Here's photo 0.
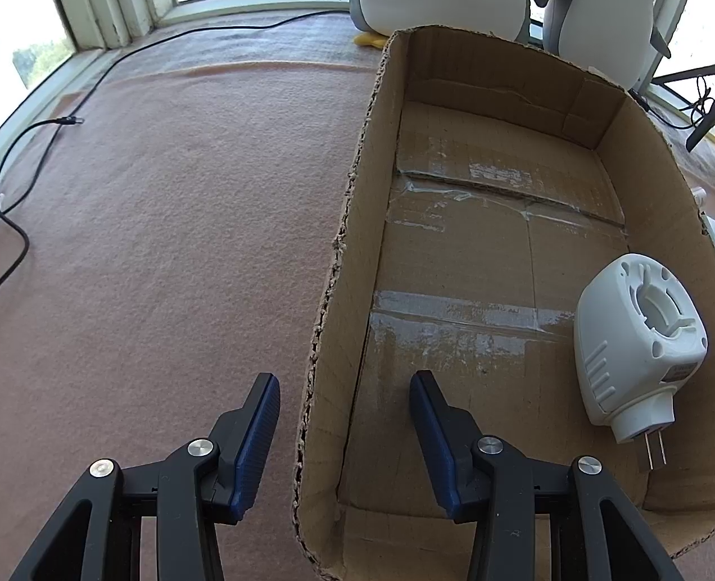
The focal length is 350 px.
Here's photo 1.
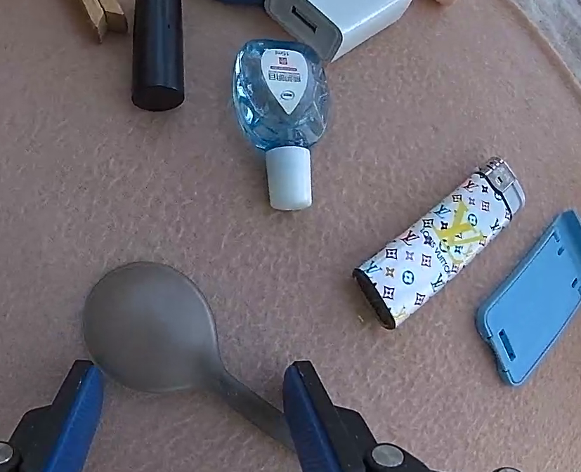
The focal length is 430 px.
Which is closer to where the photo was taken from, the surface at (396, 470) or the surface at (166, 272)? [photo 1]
the surface at (396, 470)
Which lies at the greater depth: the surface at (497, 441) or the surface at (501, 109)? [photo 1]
the surface at (501, 109)
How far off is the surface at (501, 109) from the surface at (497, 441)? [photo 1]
approximately 13.8 cm
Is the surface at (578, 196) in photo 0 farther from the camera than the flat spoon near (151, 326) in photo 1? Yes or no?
yes
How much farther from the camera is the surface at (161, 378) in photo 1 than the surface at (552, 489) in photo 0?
5.0 cm
